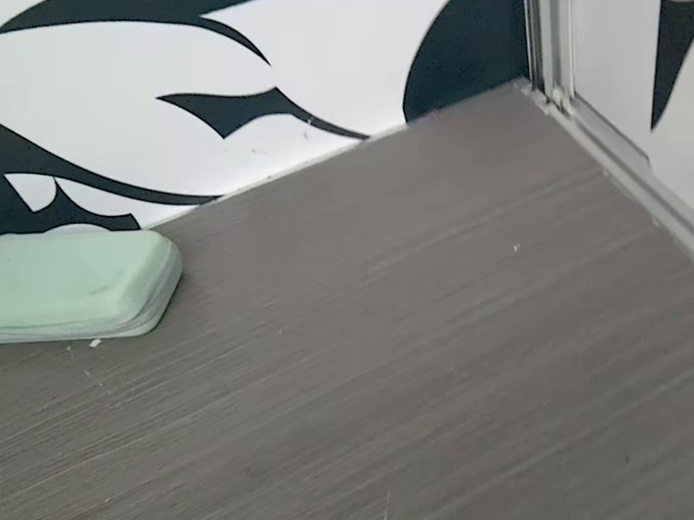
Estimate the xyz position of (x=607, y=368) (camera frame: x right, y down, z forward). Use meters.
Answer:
(0.154, 0.060, 0.321)

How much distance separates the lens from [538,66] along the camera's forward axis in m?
0.545

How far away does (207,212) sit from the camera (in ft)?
1.857

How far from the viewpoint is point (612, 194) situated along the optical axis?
1.357ft

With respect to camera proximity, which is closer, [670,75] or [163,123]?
[670,75]

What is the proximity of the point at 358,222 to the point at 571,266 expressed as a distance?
0.181 meters

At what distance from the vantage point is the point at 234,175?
1.867 ft

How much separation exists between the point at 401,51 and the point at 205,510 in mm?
377

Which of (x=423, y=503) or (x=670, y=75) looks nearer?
(x=423, y=503)

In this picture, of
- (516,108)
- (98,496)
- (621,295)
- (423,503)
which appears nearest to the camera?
(423,503)

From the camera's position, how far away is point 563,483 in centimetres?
28.7

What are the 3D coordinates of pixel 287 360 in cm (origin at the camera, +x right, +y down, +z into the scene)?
(-3.4, 6.2, 40.5)

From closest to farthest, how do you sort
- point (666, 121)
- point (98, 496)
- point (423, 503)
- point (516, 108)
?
point (423, 503)
point (98, 496)
point (666, 121)
point (516, 108)

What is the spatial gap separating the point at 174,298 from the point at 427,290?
199 mm

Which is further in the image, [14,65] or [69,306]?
[14,65]

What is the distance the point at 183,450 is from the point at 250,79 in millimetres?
286

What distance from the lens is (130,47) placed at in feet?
1.621

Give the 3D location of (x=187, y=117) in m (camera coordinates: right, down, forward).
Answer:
(-0.127, -0.114, 0.533)

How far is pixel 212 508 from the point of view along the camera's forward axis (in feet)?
1.142

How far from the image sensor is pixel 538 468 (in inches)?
11.67

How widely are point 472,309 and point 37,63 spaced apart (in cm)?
36.4

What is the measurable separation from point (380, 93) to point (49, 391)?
0.337m

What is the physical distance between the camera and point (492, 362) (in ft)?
1.149
